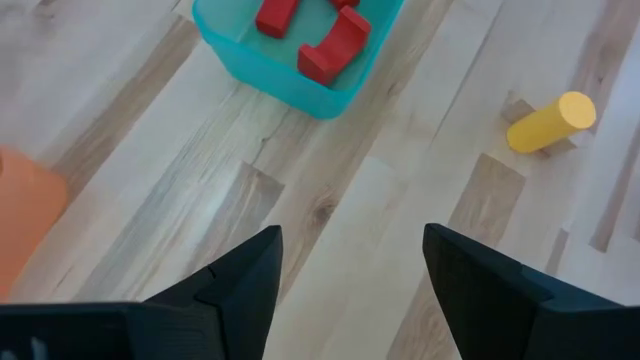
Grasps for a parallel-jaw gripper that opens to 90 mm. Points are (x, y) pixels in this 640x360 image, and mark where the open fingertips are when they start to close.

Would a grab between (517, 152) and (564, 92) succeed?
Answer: Yes

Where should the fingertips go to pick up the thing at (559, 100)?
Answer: [[540, 98], [555, 154]]

